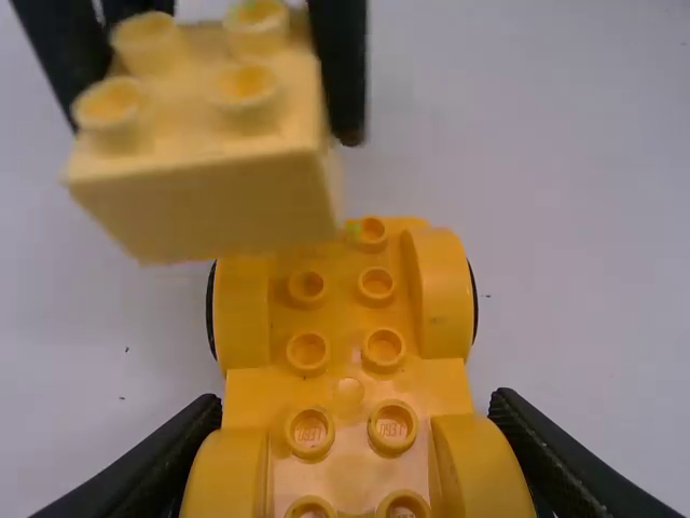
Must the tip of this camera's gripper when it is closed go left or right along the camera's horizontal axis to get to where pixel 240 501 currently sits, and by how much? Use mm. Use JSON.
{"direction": "left", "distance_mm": 18}

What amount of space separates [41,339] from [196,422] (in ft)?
0.24

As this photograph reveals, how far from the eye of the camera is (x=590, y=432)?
0.339ft

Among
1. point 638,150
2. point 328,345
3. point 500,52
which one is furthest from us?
point 500,52

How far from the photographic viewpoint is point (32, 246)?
0.14 m

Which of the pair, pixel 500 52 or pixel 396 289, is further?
pixel 500 52

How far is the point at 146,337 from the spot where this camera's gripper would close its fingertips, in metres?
0.07

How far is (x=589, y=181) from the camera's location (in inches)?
6.01

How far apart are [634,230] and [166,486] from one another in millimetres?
151

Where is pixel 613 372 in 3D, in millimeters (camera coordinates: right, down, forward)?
(70, 29, 112)

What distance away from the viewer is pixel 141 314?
123 mm

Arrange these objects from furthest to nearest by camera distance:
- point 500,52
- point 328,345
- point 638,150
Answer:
point 500,52, point 638,150, point 328,345

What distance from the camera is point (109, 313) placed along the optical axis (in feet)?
0.41

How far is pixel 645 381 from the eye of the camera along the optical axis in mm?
110

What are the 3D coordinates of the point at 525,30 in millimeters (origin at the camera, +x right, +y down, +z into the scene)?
(88, -120, 215)

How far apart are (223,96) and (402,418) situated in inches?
2.50

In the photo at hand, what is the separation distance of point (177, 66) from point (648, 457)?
0.419 ft

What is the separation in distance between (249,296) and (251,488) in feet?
0.12

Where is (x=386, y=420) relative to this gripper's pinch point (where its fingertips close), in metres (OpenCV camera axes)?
(0.006, -0.004, -0.014)

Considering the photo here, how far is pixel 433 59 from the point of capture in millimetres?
200

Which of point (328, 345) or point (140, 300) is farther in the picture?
point (140, 300)

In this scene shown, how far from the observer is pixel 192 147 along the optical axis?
0.05m

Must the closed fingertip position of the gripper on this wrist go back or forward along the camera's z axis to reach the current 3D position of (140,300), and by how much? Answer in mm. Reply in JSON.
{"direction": "forward", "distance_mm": 31}

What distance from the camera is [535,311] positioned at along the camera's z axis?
0.402ft

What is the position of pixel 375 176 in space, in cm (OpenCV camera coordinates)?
(0.8, -3.2, 15.5)

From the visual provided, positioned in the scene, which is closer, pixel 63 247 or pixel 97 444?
pixel 97 444

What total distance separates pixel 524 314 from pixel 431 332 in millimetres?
49
